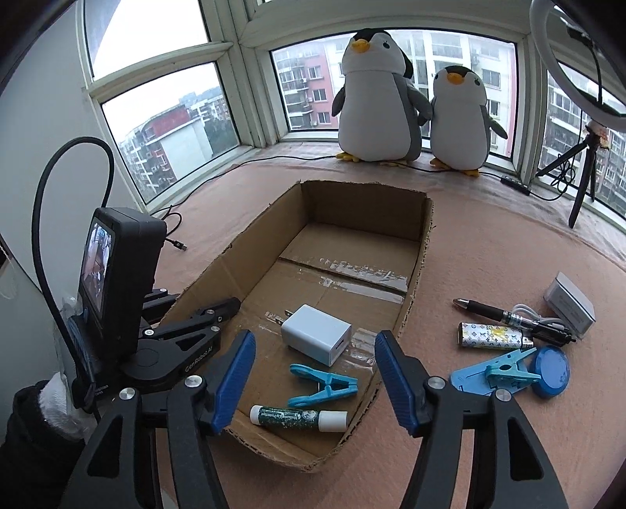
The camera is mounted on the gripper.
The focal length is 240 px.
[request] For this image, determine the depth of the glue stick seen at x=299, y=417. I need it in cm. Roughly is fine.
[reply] Seen from the camera, the glue stick seen at x=299, y=417 lies at a depth of 14 cm.
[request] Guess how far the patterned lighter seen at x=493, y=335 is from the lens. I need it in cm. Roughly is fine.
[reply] Seen from the camera, the patterned lighter seen at x=493, y=335 lies at a depth of 16 cm.
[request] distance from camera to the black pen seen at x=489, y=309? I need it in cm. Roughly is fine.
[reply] The scene depth at the black pen seen at x=489, y=309 is 18 cm.
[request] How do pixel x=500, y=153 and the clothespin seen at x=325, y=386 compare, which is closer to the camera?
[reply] Of the clothespin seen at x=325, y=386 and pixel x=500, y=153, the one nearer the lens is the clothespin seen at x=325, y=386.
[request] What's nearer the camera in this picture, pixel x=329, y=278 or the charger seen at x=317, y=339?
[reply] Pixel x=329, y=278 and the charger seen at x=317, y=339 differ in depth, and the closer of them is the charger seen at x=317, y=339.
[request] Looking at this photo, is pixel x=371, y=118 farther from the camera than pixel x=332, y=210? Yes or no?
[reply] Yes.
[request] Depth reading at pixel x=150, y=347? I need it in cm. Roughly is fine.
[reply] Looking through the camera, pixel x=150, y=347 is about 12 cm away.
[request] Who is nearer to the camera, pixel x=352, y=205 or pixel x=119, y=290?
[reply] Of pixel x=119, y=290 and pixel x=352, y=205, the one nearer the lens is pixel x=119, y=290.
